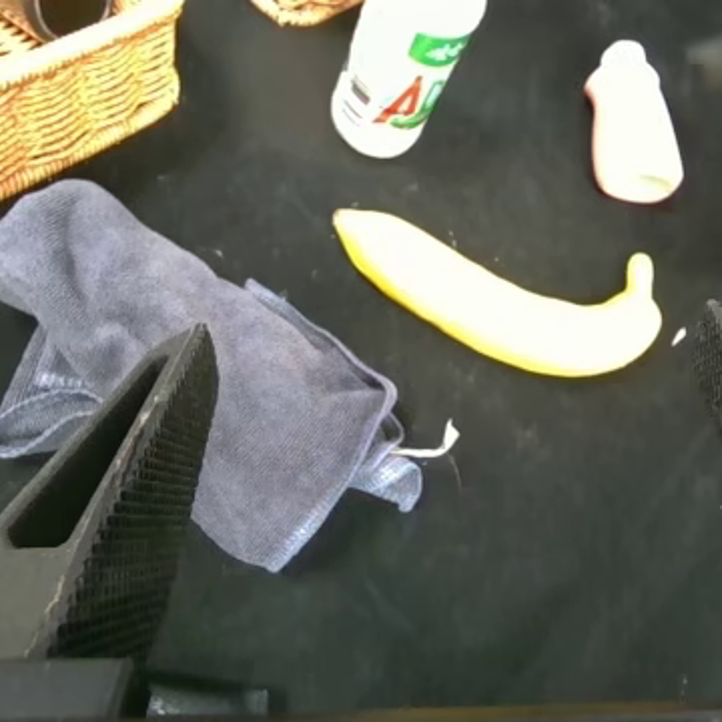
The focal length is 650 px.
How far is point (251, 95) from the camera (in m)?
0.36
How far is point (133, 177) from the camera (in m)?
0.31
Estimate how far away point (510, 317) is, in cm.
31.0
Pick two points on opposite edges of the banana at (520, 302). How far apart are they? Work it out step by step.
True size ≈ 15.6 cm
Opposite edges: (370, 279), (659, 324)
Size in the image = √((659 − 370)² + (324 − 279)²) = 292 px
